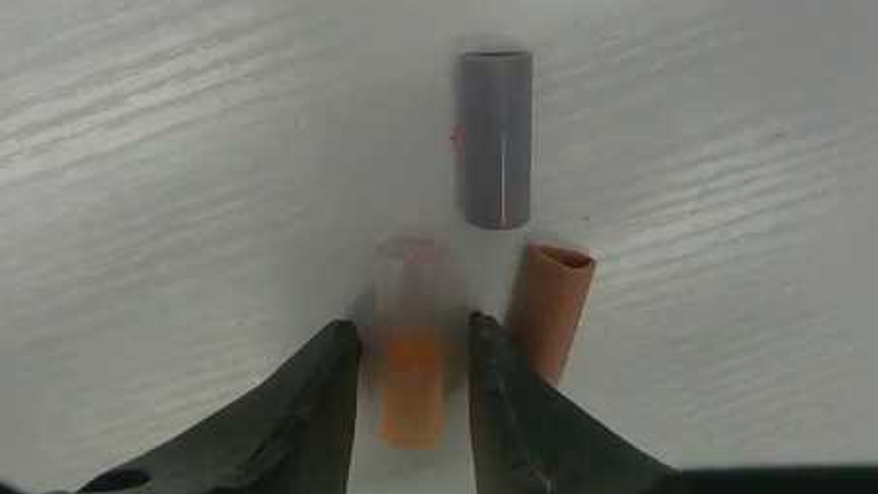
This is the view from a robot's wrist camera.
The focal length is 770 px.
What is the length of the grey cap near <493, 134> at its widest or tallest, whichever is longer?
=> 3.2 cm, roughly.
Estimate the distance that separates the orange cap near <411, 374> and the grey cap near <493, 134>.
=> I get 4.8 cm.
depth from camera for the orange cap near <411, 374>
=> It's about 14.7 cm away.
